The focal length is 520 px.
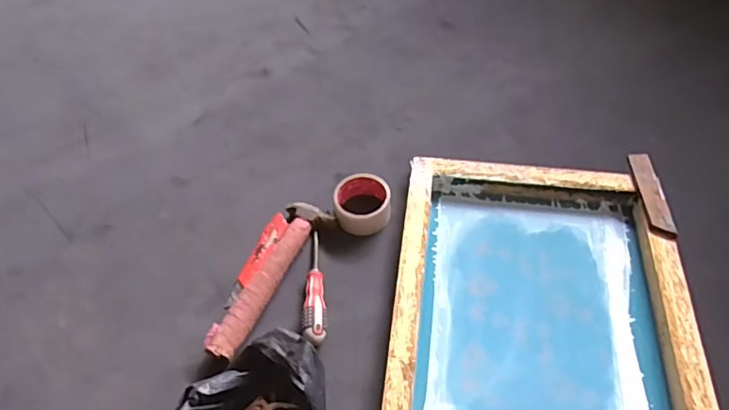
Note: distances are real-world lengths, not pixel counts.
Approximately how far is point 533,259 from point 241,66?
0.654 metres

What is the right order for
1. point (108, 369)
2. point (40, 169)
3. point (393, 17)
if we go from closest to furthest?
1. point (108, 369)
2. point (40, 169)
3. point (393, 17)

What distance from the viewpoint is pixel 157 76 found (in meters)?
1.023

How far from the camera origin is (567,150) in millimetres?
867

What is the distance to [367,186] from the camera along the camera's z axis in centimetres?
82.4

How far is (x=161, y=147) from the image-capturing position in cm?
90.7

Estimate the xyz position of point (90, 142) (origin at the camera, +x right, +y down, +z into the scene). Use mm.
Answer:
(-484, -111, 926)

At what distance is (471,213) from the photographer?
813mm

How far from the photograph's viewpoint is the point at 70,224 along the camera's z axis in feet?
2.683

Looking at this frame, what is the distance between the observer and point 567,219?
31.42 inches

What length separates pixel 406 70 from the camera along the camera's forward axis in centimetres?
100.8

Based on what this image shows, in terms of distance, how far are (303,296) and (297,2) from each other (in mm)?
722

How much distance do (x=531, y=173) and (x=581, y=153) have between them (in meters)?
0.132

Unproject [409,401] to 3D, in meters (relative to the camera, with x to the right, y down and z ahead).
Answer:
(0.053, 0.231, 0.618)

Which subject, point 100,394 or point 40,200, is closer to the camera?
point 100,394

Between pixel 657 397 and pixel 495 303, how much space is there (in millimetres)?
215

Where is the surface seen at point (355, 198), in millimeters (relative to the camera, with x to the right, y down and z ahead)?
(-14, -10, 830)

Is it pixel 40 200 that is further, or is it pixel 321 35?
pixel 321 35

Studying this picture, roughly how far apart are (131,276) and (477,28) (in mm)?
810

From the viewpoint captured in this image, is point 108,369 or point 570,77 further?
point 570,77

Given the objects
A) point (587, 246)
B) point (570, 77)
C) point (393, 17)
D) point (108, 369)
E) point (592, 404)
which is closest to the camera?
point (592, 404)

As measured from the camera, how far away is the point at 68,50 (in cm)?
110.7

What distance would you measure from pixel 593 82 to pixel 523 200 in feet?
1.139
